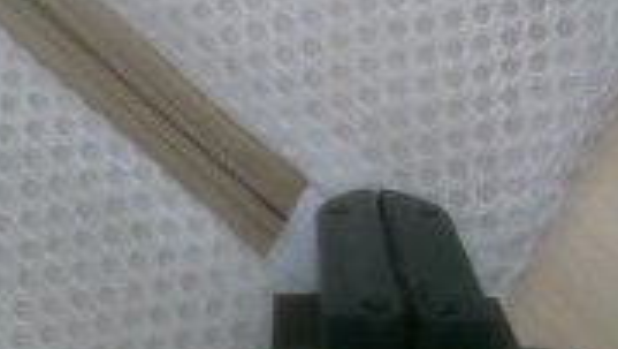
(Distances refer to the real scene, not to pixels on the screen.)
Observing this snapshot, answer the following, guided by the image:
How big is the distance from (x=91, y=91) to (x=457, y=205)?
0.049 m

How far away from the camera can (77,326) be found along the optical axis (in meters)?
0.091

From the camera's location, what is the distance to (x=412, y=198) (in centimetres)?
9.0

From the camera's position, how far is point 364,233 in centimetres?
8.4

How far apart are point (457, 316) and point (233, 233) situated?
0.034 m

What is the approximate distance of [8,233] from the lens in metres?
0.093

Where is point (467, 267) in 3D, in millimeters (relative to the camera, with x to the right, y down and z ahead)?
(16, 10, 77)

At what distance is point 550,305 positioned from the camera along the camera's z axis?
0.112m

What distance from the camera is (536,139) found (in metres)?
0.094

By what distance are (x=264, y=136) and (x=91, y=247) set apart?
1.00 inches

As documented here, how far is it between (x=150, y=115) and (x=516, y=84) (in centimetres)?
4.7

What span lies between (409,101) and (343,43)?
1.1cm

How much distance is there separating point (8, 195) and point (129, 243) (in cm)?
1.7

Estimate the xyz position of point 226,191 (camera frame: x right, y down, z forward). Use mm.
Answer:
(-10, 2, 95)

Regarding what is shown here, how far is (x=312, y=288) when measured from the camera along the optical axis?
9.1cm

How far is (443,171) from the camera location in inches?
3.70

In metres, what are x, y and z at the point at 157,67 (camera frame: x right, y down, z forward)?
(-0.020, -0.014, 0.099)

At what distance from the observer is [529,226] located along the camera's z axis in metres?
0.094
